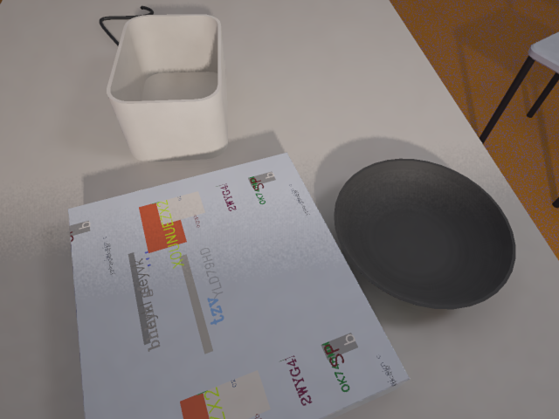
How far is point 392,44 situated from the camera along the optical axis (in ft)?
2.139

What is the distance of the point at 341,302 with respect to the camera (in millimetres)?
330

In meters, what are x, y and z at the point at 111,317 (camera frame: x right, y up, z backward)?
(-0.139, -0.089, -0.319)

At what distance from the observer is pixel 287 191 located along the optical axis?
40.1 cm

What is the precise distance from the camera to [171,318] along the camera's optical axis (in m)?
0.319

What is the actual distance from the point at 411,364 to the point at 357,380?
7.7 centimetres

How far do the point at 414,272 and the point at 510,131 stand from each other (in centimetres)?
165.4

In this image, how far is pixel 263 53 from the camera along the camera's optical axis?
626 millimetres

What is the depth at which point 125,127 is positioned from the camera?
43.7 cm

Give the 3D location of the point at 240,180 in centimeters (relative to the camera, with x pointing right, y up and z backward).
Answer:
(-4.2, 3.1, -40.9)

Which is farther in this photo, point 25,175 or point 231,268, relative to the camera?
point 25,175

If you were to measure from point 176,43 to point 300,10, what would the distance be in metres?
0.282

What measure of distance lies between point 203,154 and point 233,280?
0.197 m

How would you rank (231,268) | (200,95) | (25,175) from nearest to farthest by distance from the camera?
(231,268) < (25,175) < (200,95)

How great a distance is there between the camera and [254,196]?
0.396 m

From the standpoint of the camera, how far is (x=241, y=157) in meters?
0.487

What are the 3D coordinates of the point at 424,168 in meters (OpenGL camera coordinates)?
(0.168, 0.047, -0.438)

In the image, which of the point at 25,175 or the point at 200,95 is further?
the point at 200,95

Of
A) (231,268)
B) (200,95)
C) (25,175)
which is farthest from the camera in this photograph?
(200,95)

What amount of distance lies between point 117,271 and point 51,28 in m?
0.533

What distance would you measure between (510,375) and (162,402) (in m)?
0.298

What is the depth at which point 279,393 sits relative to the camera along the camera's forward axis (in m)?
0.287
